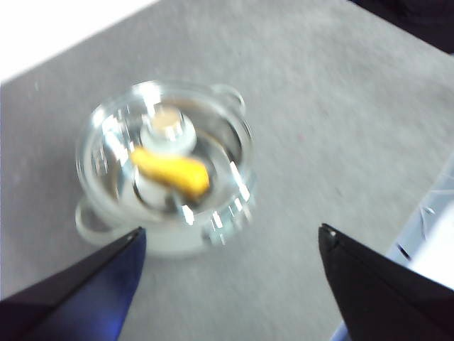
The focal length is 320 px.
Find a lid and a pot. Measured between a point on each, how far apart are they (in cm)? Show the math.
Lid: pixel (107, 141), depth ≈ 45.7 cm
Pot: pixel (169, 241), depth ≈ 43.6 cm
Gap across the image ≈ 16.5 cm
Depth gap = 45.7 - 43.6 = 2.1 cm
Total distance = sqrt(gap across the image^2 + depth gap^2) = sqrt(16.5^2 + 2.1^2) = 16.6 cm
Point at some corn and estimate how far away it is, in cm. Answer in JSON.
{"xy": [174, 170], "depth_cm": 48.8}
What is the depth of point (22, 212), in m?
0.534
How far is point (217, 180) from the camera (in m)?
0.527
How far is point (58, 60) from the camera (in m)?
0.704
